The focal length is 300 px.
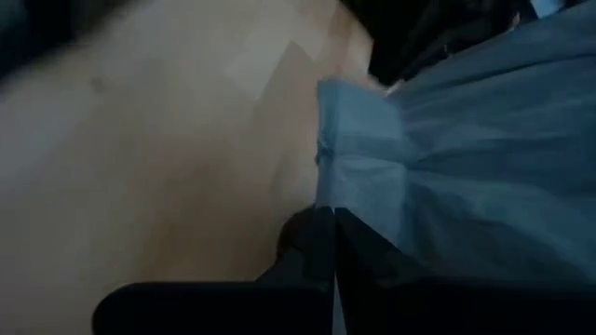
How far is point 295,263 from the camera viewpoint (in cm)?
6.6

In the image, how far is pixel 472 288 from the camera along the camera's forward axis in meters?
0.04

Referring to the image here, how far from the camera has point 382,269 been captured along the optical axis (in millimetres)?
62

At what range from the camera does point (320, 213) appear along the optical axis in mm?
98

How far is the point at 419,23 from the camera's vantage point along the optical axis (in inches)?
8.44

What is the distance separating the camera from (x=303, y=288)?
0.119 ft
